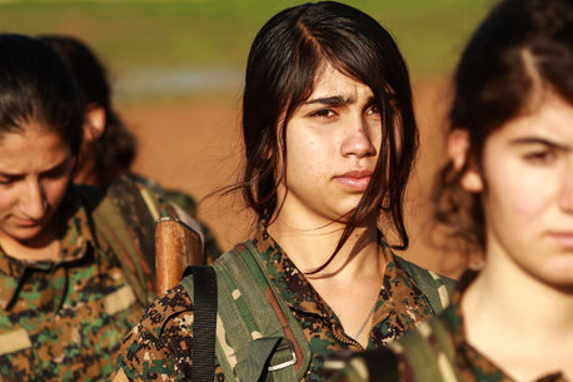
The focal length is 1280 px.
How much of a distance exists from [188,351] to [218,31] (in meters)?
34.9

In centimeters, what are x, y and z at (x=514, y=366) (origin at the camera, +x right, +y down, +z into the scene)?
(44, 34, 245)

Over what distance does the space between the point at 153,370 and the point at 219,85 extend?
25233 mm

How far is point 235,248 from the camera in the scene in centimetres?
365

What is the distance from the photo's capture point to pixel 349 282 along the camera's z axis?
147 inches

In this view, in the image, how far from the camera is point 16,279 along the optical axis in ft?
15.4

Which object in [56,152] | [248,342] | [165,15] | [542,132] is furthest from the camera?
[165,15]

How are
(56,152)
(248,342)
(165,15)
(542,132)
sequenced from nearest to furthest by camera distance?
(542,132), (248,342), (56,152), (165,15)

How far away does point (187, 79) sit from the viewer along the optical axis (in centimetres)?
3041

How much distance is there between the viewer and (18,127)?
470 centimetres

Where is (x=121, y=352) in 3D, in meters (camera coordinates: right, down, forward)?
(-0.45, 0.44, 3.47)

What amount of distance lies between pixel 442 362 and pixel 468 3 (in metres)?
36.8

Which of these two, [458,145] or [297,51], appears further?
[297,51]

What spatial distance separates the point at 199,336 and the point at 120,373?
0.27 m

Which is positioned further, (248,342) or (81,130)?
(81,130)

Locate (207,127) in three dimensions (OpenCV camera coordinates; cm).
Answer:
(-143, -115, 2300)

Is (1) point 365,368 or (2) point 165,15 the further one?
(2) point 165,15

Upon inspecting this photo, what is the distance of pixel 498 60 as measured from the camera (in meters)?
2.47

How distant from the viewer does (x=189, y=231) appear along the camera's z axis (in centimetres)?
422

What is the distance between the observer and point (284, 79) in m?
3.73

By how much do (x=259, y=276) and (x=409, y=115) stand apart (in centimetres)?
69

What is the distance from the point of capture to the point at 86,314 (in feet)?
15.6

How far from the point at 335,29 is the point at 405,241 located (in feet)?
2.25
